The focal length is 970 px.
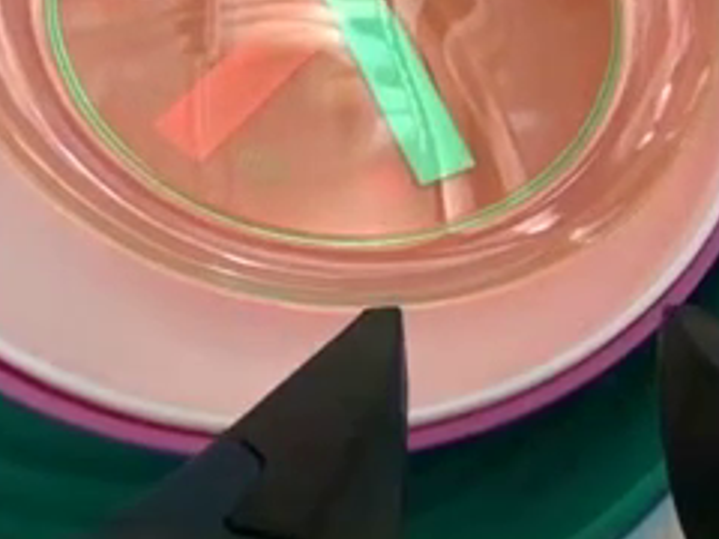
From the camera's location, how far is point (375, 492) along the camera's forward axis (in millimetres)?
90

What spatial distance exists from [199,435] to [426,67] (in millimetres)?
89

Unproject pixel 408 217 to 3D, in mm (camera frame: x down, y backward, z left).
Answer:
(-10, -186, -10)

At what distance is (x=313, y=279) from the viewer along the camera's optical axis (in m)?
0.175

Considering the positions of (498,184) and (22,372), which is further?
(498,184)

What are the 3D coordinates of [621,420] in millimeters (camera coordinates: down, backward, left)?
(26, -164, -45)

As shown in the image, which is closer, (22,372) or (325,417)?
(325,417)

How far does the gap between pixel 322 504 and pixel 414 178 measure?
123 mm

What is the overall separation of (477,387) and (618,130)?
2.46 inches

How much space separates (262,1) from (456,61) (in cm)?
4.2

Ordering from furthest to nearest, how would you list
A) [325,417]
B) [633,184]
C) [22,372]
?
1. [633,184]
2. [22,372]
3. [325,417]

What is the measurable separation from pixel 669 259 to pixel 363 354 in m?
0.088

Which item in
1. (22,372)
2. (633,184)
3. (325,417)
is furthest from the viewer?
(633,184)

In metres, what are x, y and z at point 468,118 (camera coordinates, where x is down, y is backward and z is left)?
(-0.031, -0.194, -0.022)

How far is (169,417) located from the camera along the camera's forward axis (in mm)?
153

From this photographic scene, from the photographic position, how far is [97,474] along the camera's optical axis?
0.174m

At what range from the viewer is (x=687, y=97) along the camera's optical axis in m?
0.182

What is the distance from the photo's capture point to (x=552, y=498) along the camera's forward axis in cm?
15.7

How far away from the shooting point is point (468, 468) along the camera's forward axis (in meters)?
0.164

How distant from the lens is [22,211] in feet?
0.571

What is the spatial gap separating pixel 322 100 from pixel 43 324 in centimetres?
7.0

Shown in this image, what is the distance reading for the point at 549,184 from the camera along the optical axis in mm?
184

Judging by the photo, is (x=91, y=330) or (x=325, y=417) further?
(x=91, y=330)
